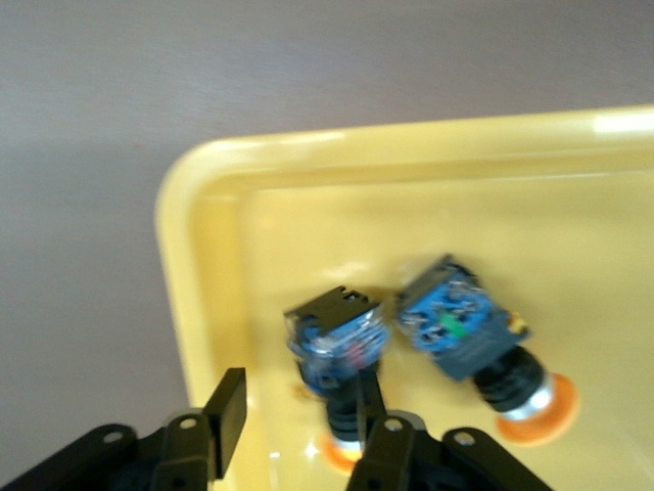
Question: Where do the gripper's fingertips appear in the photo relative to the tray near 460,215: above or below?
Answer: below

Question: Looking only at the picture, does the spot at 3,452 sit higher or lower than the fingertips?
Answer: lower

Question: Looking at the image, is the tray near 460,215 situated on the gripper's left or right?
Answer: right

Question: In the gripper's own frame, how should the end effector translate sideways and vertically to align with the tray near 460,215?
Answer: 68 mm right and 72 mm up

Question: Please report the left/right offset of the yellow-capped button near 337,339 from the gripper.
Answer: 14 mm right

